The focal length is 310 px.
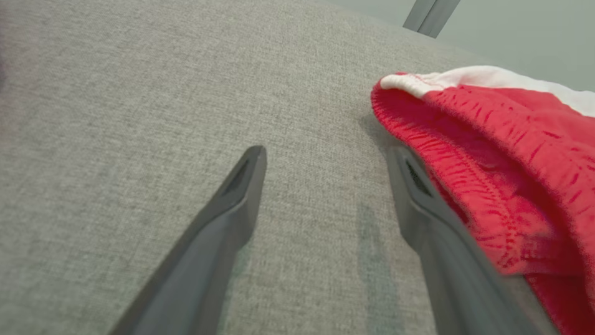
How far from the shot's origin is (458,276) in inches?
2.52

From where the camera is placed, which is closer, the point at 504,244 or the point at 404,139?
the point at 504,244

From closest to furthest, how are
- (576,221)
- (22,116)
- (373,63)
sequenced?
(576,221) < (22,116) < (373,63)

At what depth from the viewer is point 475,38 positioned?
1.816ft

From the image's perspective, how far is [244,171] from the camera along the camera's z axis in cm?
9.5

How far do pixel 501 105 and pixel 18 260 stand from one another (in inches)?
6.56

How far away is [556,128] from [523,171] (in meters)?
0.023

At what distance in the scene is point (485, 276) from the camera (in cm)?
6.2

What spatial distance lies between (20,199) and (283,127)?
0.094 meters

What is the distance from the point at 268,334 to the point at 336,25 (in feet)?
0.676

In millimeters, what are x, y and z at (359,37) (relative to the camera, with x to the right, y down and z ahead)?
(47, -98, 219)

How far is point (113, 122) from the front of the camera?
0.120m

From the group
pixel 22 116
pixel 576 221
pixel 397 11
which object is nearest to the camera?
pixel 576 221

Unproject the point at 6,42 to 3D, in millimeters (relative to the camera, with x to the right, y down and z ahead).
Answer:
(-129, -55, 132)

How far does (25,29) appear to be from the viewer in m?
0.139

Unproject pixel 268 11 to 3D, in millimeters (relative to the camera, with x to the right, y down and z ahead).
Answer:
(-21, -110, 206)

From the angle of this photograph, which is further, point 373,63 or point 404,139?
point 373,63

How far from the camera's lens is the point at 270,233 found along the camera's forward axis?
10.8 centimetres

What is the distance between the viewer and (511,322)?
55 mm

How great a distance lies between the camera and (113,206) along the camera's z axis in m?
0.102

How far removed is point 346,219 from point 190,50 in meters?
0.117

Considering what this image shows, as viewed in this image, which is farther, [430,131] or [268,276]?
[430,131]

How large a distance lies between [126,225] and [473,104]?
13.0 centimetres
